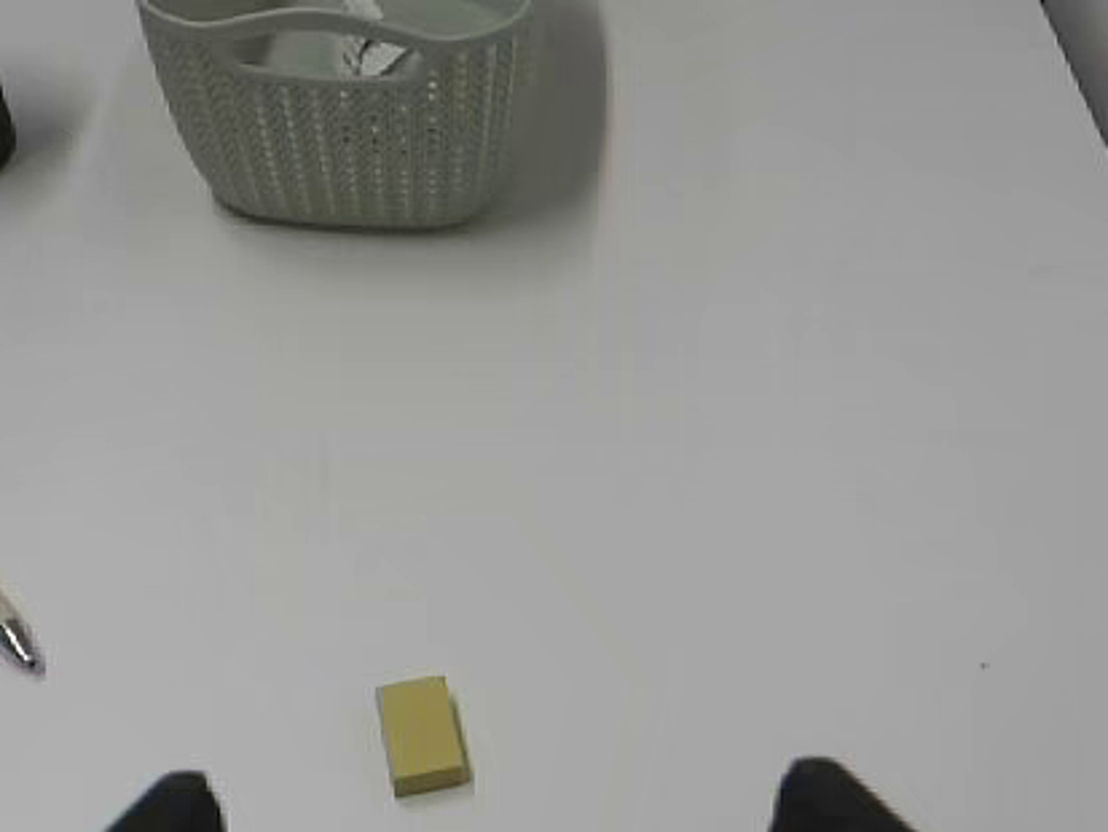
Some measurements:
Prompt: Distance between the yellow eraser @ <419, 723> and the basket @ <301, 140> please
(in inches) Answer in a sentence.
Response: The estimated distance from the basket @ <301, 140> to the yellow eraser @ <419, 723> is 9.3 in.

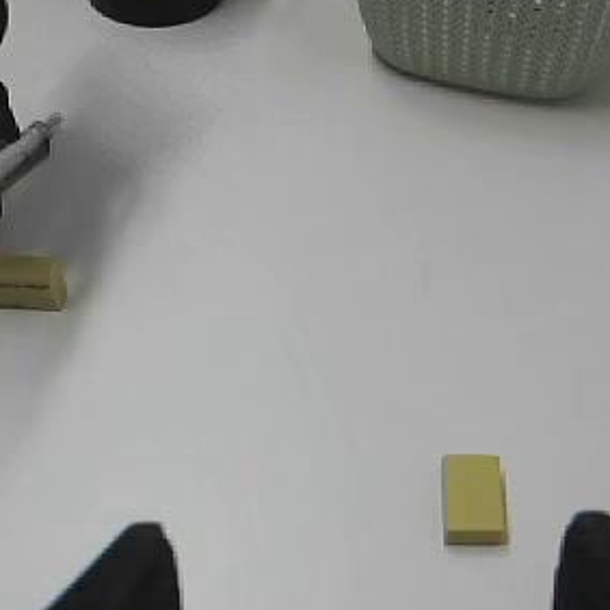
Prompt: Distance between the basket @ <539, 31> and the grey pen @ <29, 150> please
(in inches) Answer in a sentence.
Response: The estimated distance from the grey pen @ <29, 150> to the basket @ <539, 31> is 9.4 in.

